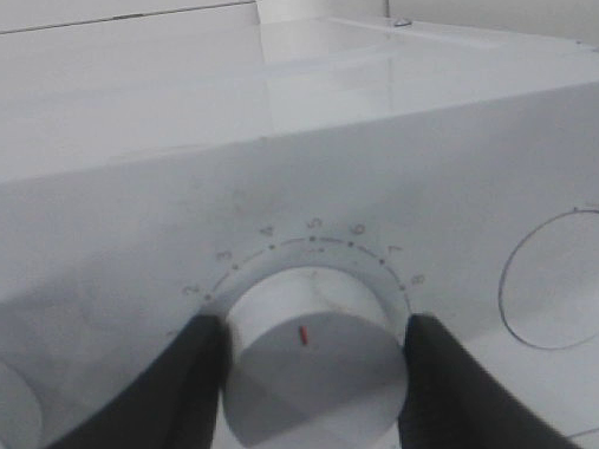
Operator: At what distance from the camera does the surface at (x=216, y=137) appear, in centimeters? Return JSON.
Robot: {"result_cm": 11.8}
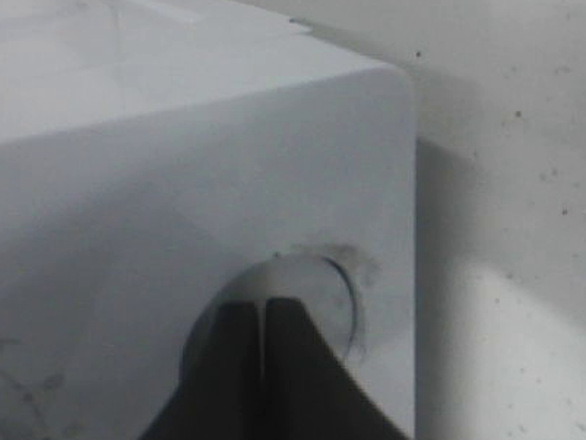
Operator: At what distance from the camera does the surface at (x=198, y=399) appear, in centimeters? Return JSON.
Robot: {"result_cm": 8.9}
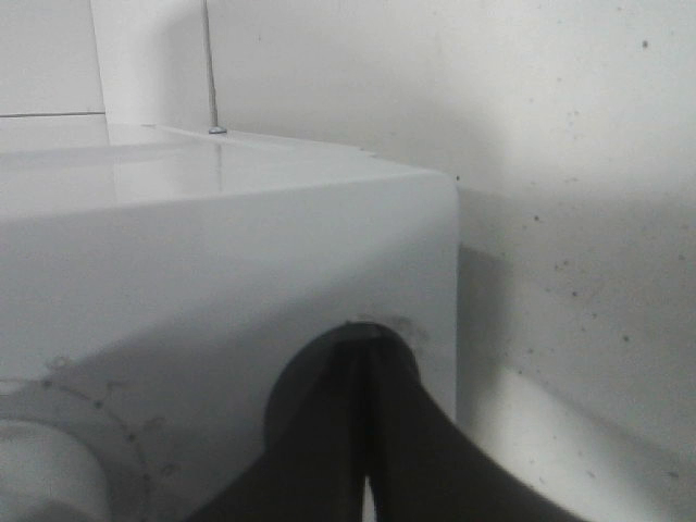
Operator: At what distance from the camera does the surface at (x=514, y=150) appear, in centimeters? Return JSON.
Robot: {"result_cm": 12.4}
